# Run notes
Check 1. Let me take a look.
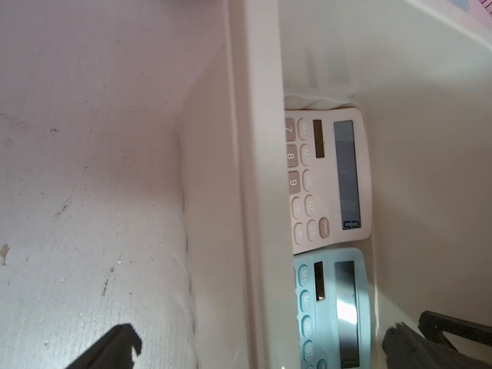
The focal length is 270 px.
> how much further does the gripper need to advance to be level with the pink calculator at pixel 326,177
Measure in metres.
0.159 m.
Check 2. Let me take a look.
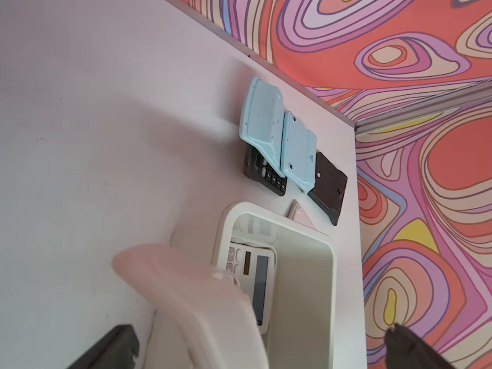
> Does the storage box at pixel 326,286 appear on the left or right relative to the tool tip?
Right.
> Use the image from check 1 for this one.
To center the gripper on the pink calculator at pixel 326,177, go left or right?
Right.
